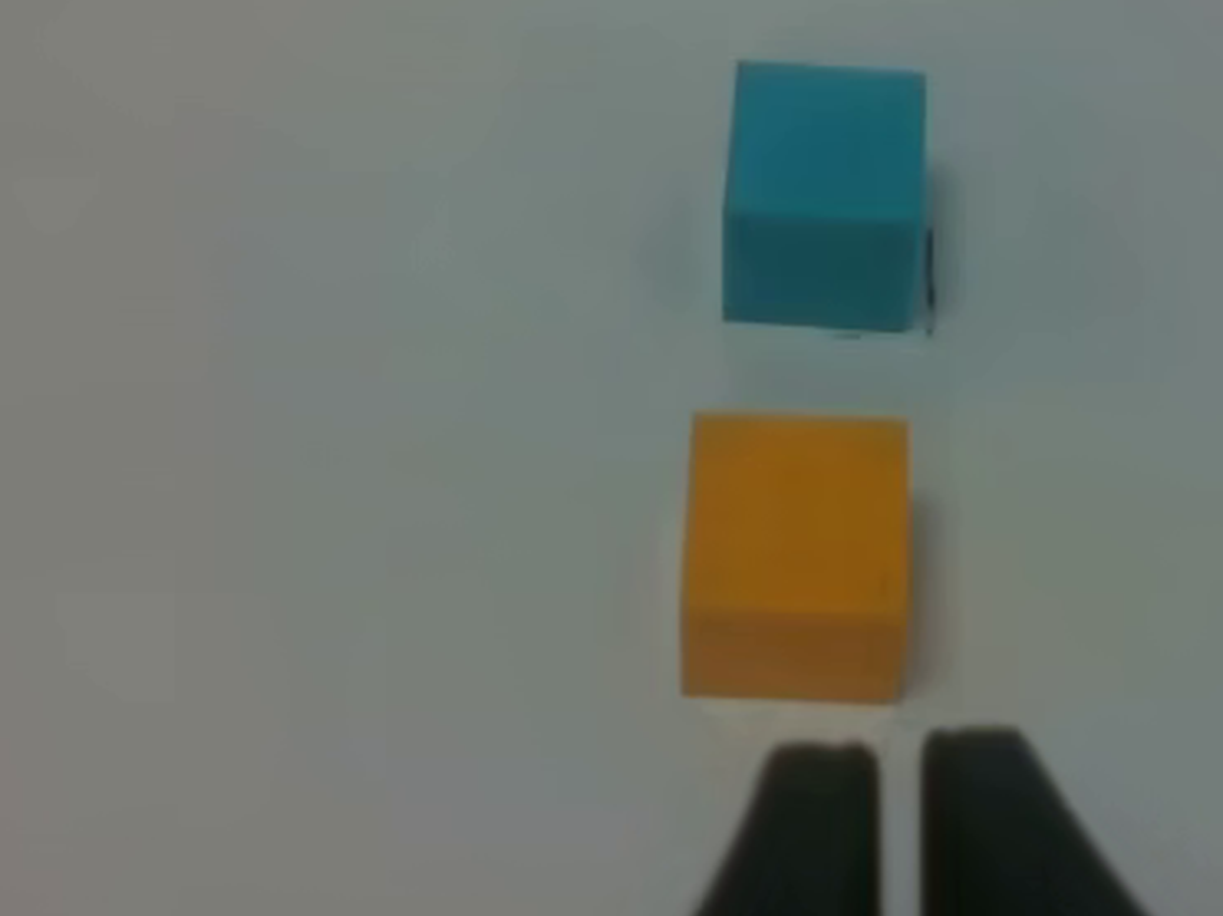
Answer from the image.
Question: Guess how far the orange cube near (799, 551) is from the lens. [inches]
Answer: The orange cube near (799, 551) sits about 14.1 in away.

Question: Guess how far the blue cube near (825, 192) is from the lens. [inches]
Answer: The blue cube near (825, 192) sits about 15.9 in away.

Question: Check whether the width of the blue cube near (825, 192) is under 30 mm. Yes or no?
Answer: no

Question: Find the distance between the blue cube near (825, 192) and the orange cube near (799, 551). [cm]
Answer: About 8.3 cm, straight-line.

